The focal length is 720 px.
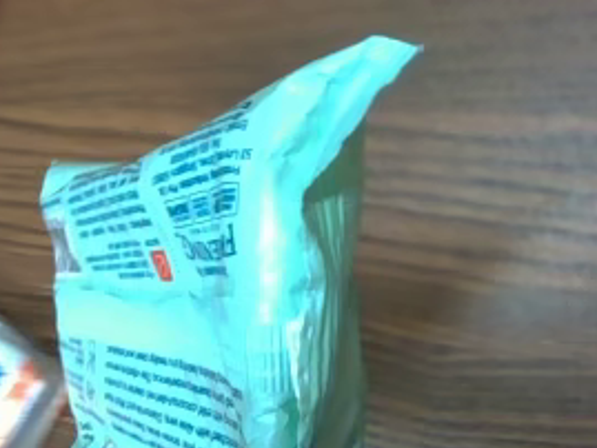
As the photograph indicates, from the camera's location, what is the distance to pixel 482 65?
0.227 meters

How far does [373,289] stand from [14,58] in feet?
0.567

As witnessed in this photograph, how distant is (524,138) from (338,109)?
0.470 ft

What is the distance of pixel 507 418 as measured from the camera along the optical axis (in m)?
0.212

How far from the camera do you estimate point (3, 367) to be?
242 mm

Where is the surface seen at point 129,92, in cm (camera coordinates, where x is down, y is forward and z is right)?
(-4.9, 26.7, -6.3)

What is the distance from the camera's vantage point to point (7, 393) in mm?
240

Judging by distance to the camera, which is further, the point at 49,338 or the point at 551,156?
the point at 49,338

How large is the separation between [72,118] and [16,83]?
32 millimetres

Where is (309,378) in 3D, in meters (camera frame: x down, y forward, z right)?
(0.021, 0.097, 0.001)

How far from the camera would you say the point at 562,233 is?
21.3 centimetres

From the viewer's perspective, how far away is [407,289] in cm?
22.6

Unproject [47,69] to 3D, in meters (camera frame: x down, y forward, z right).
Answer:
(-0.060, 0.280, -0.098)

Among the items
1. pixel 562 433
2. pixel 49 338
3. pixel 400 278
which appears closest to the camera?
pixel 562 433

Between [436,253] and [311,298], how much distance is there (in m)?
0.133

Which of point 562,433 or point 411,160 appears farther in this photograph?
point 411,160

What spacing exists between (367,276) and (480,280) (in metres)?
0.035

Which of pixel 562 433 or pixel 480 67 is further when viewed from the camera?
pixel 480 67

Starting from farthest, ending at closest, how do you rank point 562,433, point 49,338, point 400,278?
point 49,338 → point 400,278 → point 562,433

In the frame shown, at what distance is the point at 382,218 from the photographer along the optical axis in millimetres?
231

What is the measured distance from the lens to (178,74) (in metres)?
0.261

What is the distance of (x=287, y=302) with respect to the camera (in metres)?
0.097

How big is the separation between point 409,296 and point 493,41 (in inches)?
3.29
